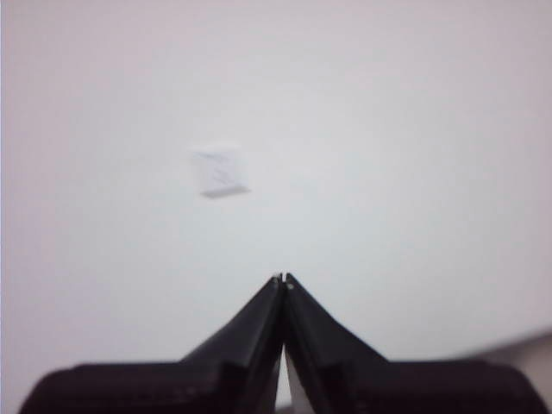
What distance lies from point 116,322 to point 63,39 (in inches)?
20.03

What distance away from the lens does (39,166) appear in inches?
26.70

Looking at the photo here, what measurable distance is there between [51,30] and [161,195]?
1.117ft

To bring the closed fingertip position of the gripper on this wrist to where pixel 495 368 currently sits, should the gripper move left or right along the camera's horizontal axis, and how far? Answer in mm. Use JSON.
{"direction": "right", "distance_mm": 31}

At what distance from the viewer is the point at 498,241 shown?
0.887 metres

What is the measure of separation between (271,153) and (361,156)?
19.6 cm

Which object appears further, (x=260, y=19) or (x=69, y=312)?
(x=260, y=19)

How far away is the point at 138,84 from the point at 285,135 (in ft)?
0.961

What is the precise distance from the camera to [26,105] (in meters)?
0.675

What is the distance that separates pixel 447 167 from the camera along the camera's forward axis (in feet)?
2.859

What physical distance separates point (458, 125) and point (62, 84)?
31.52 inches

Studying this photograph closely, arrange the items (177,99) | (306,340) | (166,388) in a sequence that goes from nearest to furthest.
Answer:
1. (166,388)
2. (306,340)
3. (177,99)

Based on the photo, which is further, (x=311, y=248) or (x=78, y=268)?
(x=311, y=248)

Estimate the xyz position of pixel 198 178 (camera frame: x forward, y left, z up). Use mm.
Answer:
(750, 160, 55)

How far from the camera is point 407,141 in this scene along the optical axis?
0.855 meters

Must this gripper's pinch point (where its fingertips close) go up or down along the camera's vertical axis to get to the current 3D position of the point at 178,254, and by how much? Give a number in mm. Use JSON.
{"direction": "down", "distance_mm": 60}

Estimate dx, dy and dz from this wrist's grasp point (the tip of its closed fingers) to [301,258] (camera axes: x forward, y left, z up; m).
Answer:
(0.668, -0.039, -0.077)

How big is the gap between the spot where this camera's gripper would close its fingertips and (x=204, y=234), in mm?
637

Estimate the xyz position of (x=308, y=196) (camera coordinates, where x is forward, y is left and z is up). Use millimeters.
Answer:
(807, -54, 24)

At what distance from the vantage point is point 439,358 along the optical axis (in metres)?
0.850

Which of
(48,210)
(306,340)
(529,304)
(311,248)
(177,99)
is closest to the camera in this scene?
(306,340)

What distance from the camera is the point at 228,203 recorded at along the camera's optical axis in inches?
30.13

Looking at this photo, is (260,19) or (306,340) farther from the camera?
(260,19)

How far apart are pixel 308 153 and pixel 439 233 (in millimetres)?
341

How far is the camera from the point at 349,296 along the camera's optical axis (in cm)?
82.1

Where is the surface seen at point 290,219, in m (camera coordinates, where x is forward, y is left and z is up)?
(0.797, -0.016, -0.024)

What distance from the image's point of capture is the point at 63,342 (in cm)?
68.2
